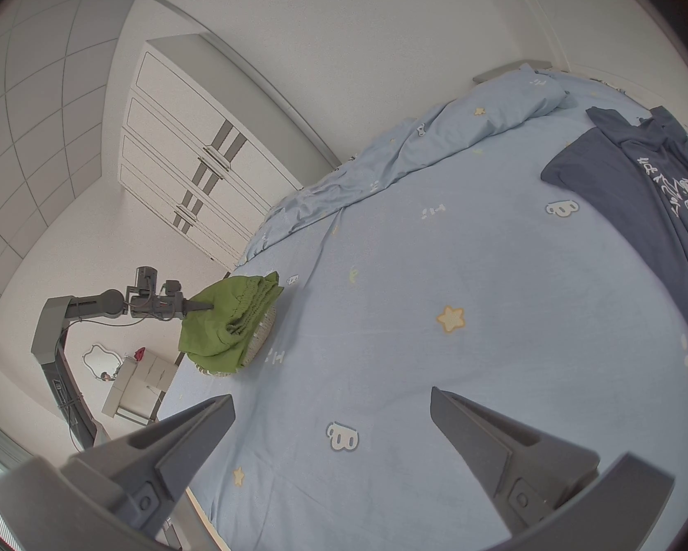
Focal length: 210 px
Input: Say the depth of the surface at (203, 281). (in m)
Output: around 2.34 m
Input: please estimate depth for the surface at (190, 191)
(in m)
Output: around 1.48 m
Input: Estimate the camera's range to the surface at (263, 161). (in m)
Output: around 1.22 m
